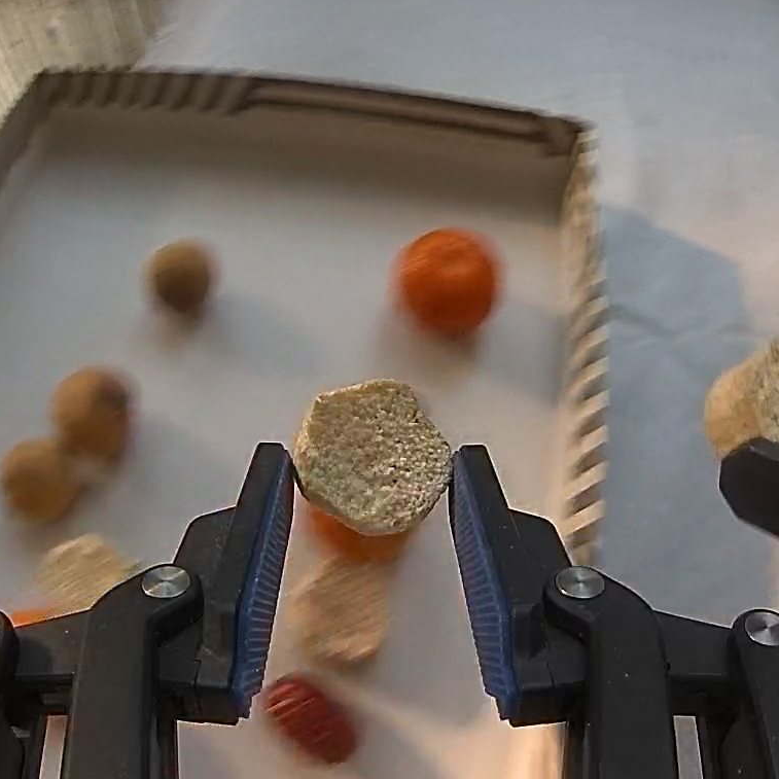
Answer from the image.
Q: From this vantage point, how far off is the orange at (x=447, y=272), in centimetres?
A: ~19.0 cm
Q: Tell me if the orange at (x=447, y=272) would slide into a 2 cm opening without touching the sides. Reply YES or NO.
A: NO
